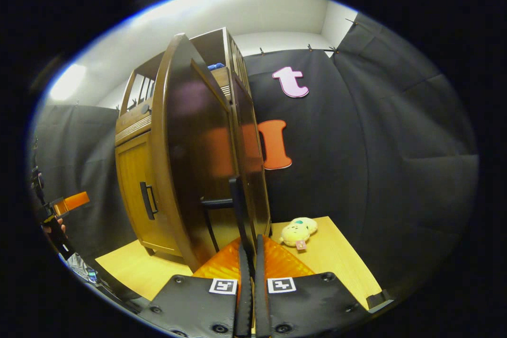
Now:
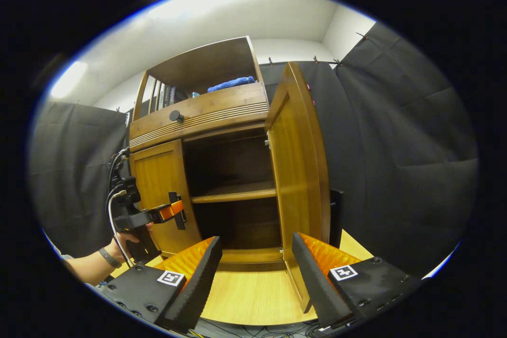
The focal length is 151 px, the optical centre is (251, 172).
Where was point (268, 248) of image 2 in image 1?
hidden
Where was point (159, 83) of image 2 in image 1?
[148, 80]
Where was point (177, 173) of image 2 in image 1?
[149, 164]
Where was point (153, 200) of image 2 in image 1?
[132, 190]
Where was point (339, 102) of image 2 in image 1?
[336, 90]
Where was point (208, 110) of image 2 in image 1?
hidden
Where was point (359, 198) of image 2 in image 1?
[360, 195]
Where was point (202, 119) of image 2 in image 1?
hidden
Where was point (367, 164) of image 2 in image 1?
[370, 157]
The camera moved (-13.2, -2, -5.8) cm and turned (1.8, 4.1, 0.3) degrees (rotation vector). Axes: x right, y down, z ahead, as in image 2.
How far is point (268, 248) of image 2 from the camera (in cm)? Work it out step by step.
Match in image 1: hidden, so can't triangulate
Estimated depth ≈ 54.3 cm
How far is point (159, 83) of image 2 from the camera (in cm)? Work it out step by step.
Match in image 1: (148, 80)
Lens distortion: too large to triangulate
Estimated depth ≈ 66.5 cm
